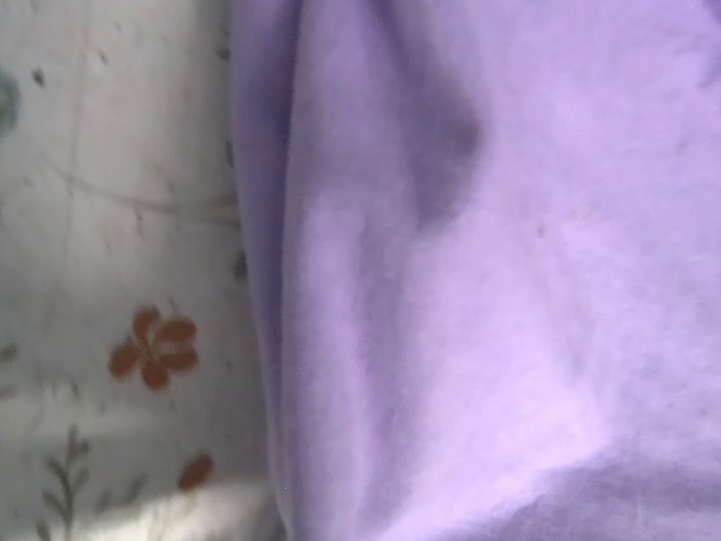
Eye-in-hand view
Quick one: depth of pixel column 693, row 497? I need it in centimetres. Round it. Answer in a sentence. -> I'd estimate 12cm.
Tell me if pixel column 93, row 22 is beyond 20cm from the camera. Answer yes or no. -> no
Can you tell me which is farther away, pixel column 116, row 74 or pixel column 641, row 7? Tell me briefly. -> Probably pixel column 641, row 7.
